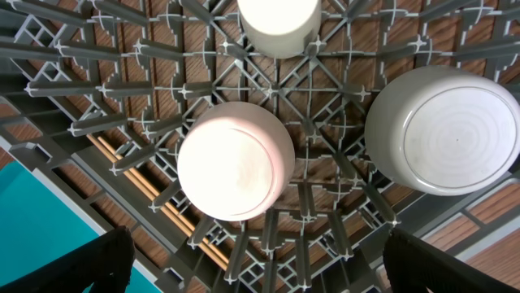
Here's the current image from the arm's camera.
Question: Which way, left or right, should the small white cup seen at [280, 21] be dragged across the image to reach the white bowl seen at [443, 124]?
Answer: Right

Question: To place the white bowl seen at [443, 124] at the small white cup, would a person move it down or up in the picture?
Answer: Up

